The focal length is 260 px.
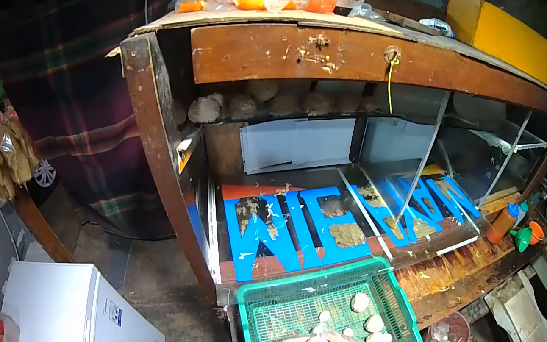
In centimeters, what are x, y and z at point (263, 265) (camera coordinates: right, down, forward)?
(-2.5, 21.3, 56.7)

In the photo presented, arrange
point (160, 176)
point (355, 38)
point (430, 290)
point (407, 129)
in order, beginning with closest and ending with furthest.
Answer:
point (355, 38) → point (160, 176) → point (430, 290) → point (407, 129)

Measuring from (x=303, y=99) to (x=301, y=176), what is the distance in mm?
278

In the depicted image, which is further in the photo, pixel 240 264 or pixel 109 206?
pixel 109 206

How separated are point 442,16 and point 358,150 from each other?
1.798ft

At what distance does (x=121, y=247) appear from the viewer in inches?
66.58

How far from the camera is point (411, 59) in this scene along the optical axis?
0.985 feet

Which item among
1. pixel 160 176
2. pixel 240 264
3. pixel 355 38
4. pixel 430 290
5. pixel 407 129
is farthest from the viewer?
pixel 407 129

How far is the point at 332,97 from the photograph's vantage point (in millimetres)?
692

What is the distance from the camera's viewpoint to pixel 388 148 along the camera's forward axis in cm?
86.5

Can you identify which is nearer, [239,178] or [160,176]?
[160,176]

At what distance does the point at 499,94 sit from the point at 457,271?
603 millimetres

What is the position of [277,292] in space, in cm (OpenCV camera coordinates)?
(0.6, 25.9, 51.7)

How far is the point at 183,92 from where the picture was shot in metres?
0.585

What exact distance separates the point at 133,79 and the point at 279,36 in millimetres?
163

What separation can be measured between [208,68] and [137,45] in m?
0.086

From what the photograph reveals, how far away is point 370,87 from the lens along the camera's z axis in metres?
0.726

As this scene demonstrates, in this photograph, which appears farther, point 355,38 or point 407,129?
point 407,129

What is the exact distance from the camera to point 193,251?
16.79 inches

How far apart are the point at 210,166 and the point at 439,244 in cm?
72.2

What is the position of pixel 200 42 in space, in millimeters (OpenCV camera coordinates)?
(-80, -139, 251)

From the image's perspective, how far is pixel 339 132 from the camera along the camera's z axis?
2.749 ft

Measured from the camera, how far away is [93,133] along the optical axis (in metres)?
0.716
